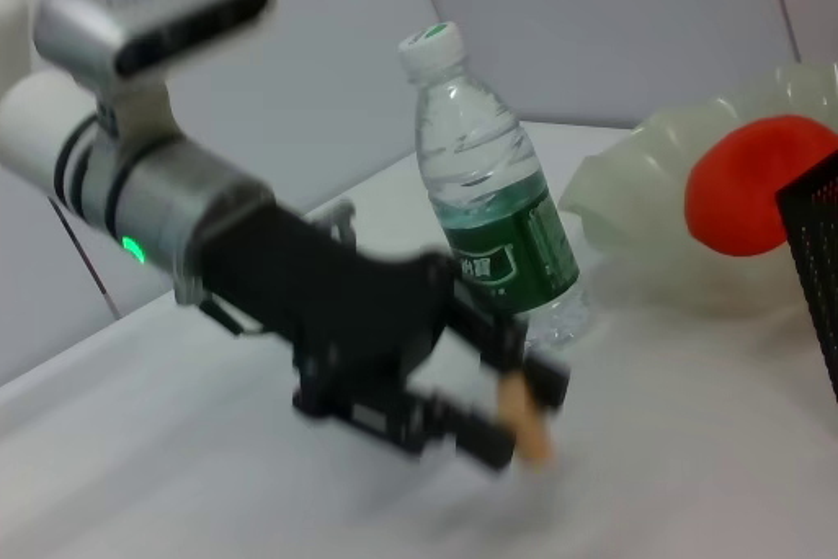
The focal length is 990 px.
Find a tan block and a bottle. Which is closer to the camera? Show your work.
Tan block: pixel (523, 412), depth ≈ 39.0 cm
Bottle: pixel (490, 192), depth ≈ 49.4 cm
Depths: 39.0 < 49.4
Closer to the camera: tan block
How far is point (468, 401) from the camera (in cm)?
52.2
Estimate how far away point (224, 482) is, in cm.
55.1
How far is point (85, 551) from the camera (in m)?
0.547
